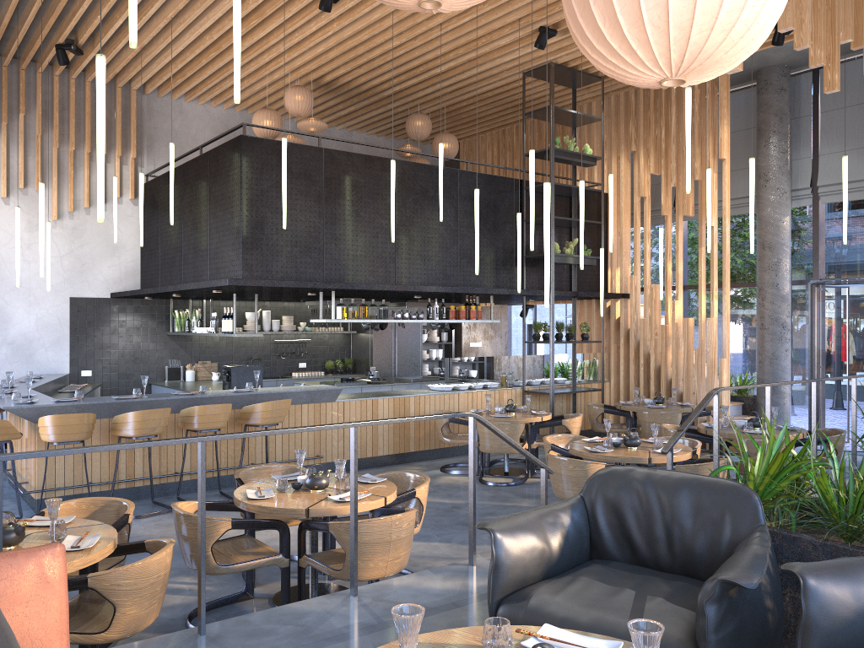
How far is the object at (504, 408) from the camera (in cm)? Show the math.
Opposite edges: (494, 407), (522, 407)
True span ≈ 37.1 cm
Span in the image = 522 - 494 = 28 px
Focal length ≈ 750 px
Distance = focal length * true span / span in the image = 750 * 37.1 / 28 = 993.8 cm
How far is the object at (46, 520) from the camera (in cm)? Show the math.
Opposite edges: (20, 521), (72, 521)
True span ≈ 29.6 cm
Span in the image = 72 - 20 = 52 px
Distance = focal length * true span / span in the image = 750 * 29.6 / 52 = 426.9 cm
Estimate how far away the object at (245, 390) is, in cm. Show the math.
Opposite edges: (230, 390), (257, 391)
True span ≈ 31.5 cm
Span in the image = sqrt((257 - 230)^2 + (391 - 390)^2) = 27 px
Distance = focal length * true span / span in the image = 750 * 31.5 / 27 = 875.0 cm
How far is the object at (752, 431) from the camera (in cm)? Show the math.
Opposite edges: (738, 431), (763, 432)
True span ≈ 25.4 cm
Span in the image = sqrt((763 - 738)^2 + (432 - 431)^2) = 25 px
Distance = focal length * true span / span in the image = 750 * 25.4 / 25 = 762.0 cm
